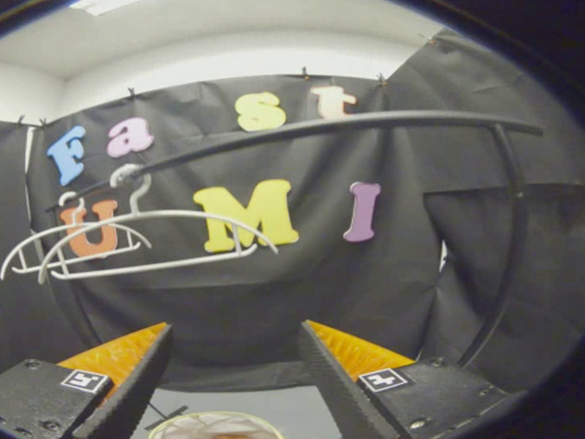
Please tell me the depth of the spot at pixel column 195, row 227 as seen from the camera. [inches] 34.1
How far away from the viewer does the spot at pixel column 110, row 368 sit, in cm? 6.0
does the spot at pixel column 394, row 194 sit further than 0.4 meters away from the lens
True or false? True.
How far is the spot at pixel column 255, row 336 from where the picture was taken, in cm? 95.6
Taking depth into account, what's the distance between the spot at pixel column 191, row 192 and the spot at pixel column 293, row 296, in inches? 24.2
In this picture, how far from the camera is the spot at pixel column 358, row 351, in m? 0.102
